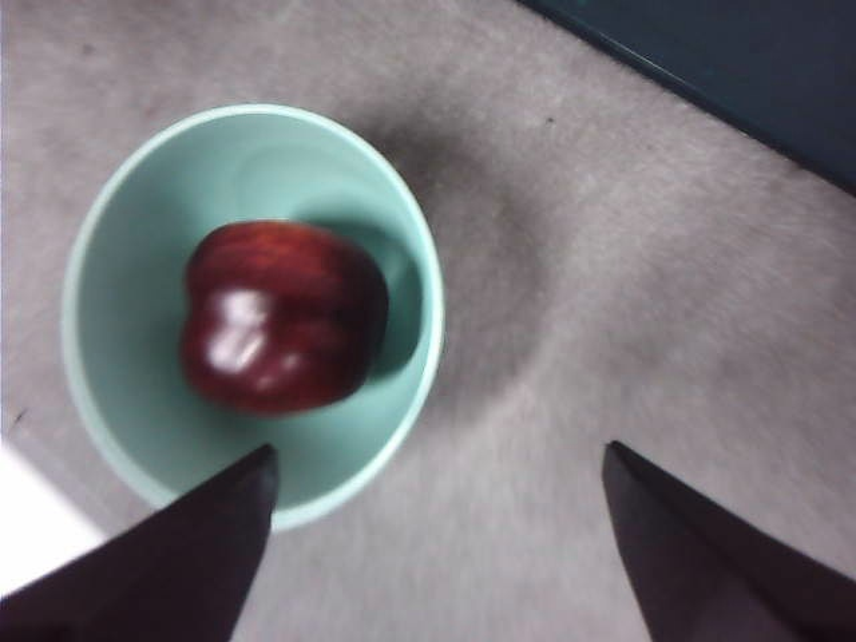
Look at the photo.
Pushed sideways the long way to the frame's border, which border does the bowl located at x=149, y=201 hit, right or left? right
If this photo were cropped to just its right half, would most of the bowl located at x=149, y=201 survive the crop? no
